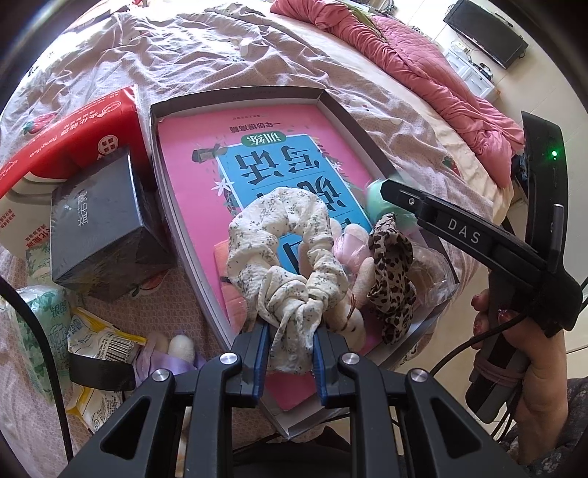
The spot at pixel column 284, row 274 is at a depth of 4.2 inches.
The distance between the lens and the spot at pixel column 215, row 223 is 6.6 inches.
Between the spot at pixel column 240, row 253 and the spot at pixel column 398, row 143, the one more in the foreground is the spot at pixel column 240, row 253.
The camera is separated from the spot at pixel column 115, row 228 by 3.6 inches.
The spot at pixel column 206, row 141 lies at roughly 7.4 inches from the camera.
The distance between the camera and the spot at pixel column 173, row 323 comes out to 5.6 inches.
